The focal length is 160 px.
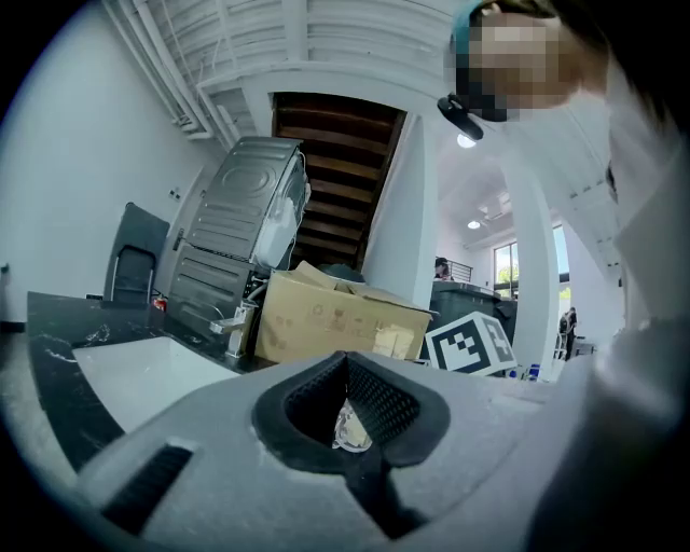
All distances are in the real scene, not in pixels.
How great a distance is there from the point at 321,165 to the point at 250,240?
1.300 meters

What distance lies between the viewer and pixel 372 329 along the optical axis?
1.493ft

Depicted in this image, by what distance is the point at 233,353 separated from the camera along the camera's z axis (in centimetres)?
38.9

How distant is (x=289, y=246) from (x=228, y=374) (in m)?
0.906

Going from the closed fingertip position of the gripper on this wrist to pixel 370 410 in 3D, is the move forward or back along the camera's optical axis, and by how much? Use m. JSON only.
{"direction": "back", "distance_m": 0.041}

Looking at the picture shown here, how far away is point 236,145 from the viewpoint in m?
0.838

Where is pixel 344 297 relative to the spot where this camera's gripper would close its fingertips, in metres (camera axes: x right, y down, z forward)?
(-0.008, 0.023, 0.349)

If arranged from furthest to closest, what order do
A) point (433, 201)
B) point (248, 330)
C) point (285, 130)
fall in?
1. point (285, 130)
2. point (433, 201)
3. point (248, 330)

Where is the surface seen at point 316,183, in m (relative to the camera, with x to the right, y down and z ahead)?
(-0.331, -1.019, 1.772)

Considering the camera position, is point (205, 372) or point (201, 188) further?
point (201, 188)

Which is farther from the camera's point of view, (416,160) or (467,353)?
(416,160)

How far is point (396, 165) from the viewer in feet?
4.892

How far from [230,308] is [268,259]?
0.325 meters

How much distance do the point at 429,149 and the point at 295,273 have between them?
1215 millimetres

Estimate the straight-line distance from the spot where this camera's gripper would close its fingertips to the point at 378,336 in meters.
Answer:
0.386

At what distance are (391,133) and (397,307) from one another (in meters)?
1.664

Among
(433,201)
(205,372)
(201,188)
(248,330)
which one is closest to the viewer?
(205,372)

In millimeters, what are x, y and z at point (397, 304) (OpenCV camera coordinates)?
(154, 101, 460)

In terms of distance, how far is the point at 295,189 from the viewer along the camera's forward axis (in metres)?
1.042

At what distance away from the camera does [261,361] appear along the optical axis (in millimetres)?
425

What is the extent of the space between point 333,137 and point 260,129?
0.879 meters

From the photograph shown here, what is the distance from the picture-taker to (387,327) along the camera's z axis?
1.497 ft

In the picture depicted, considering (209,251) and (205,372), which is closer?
(205,372)

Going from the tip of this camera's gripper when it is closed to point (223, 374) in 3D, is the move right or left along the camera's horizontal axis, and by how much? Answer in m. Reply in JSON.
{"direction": "left", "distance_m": 0.309}

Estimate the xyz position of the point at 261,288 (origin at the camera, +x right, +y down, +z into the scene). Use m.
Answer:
(-0.433, 0.094, 0.793)

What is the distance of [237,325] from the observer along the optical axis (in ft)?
1.193

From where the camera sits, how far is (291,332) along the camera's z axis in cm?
46.2
